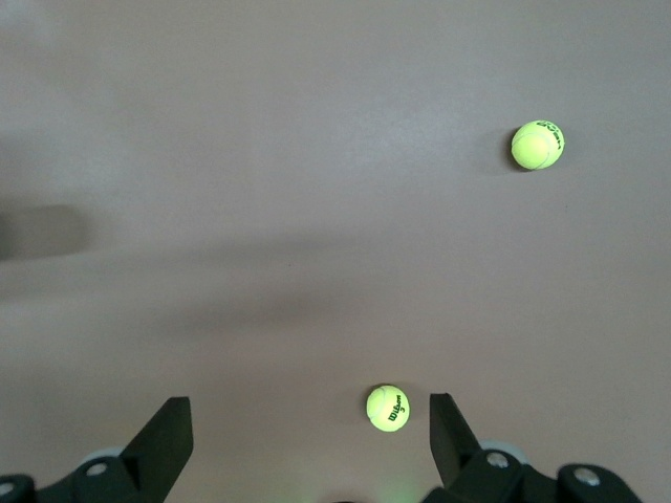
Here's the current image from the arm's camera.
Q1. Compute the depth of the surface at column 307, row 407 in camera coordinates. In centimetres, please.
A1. roughly 67.8 cm

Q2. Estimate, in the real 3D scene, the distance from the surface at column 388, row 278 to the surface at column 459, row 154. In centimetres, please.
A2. roughly 21.4 cm

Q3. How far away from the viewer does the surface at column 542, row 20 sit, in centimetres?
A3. roughly 56.0 cm

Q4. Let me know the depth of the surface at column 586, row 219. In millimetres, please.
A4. roughly 609 mm

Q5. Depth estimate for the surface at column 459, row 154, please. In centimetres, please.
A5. roughly 59.7 cm

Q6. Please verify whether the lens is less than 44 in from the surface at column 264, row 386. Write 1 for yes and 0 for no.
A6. 1

